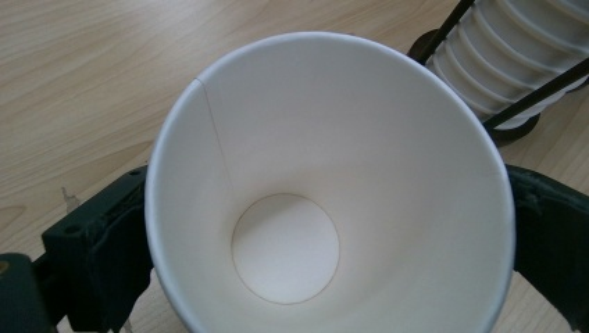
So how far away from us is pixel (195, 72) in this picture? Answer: The z-distance from the camera to pixel (195, 72) is 207mm.
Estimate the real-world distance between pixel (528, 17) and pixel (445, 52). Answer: The real-world distance between pixel (528, 17) and pixel (445, 52) is approximately 53mm.
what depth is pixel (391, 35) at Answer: From where the picture was taken, pixel (391, 35) is about 252mm away.
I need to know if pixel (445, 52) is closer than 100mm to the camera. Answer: Nope.
